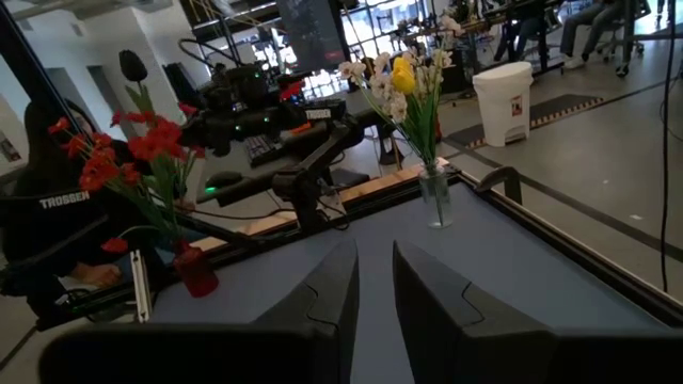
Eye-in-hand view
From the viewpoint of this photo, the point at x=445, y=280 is 0.08 meters away.
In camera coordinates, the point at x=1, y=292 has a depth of 0.70 meters.
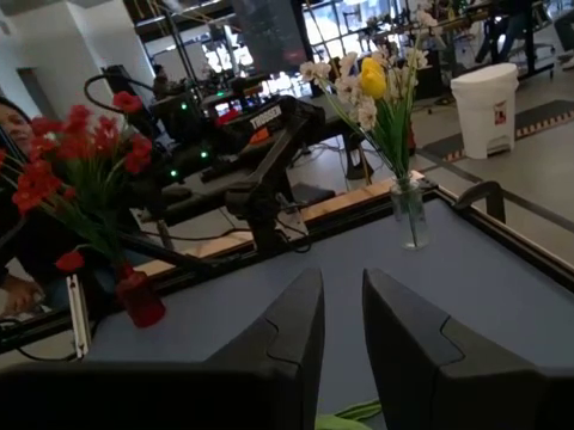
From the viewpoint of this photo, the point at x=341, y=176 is 3.23 meters away.
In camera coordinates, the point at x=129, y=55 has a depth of 5.26 meters.
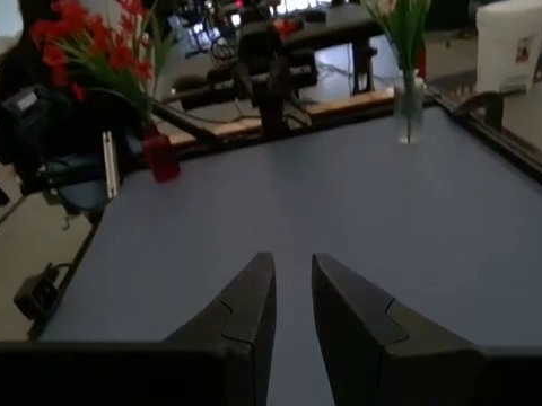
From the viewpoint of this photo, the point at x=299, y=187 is 0.66 meters away.
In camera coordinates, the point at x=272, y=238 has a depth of 0.56 meters.
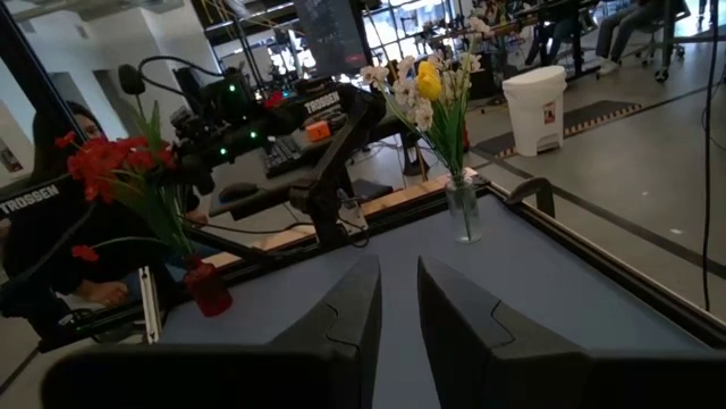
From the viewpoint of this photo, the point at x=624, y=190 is 2.26 meters away.
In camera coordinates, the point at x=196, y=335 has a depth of 0.66 meters.
